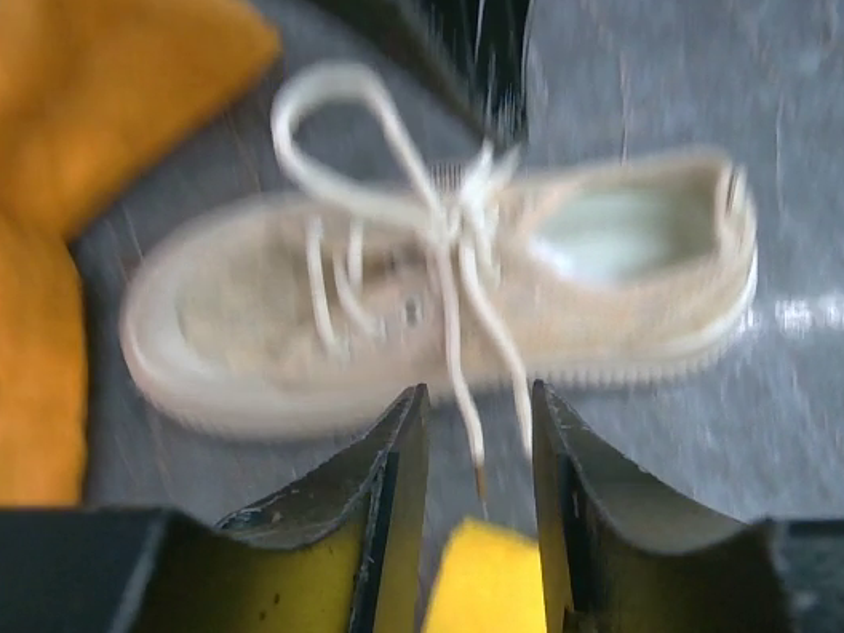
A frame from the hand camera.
[request] What distance separates the shoe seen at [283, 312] from the camera (centimetres)? No need to be exact. Reply in plain English.
[reply] Looks like 25 centimetres.
[request] How much do the fingers need to go left or right to get in line with the shoe (centimetres)? No need to be exact. Reply in plain English.
[reply] Around 8 centimetres to the left.
